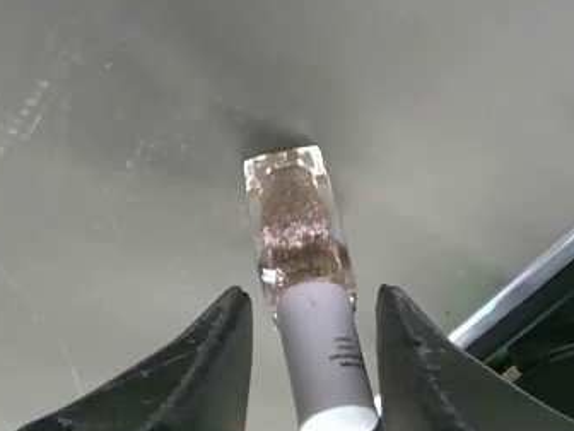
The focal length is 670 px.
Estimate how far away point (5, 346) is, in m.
0.194
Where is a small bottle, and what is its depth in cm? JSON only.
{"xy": [306, 274], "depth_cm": 14.2}
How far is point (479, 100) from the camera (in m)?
0.167
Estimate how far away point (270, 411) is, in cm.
23.9
